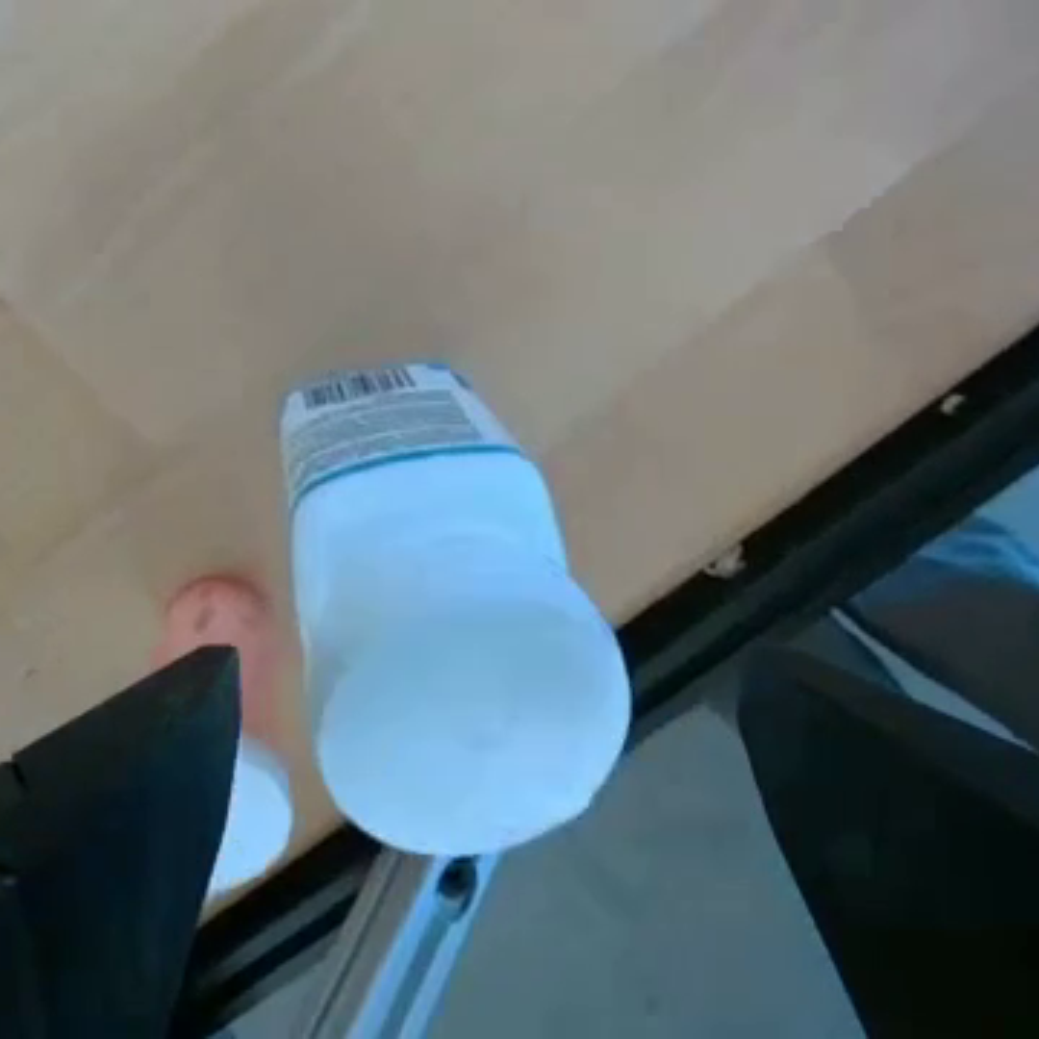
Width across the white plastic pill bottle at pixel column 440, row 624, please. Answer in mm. Something like 37 millimetres.
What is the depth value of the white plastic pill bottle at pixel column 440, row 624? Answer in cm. About 11.0 centimetres from the camera.
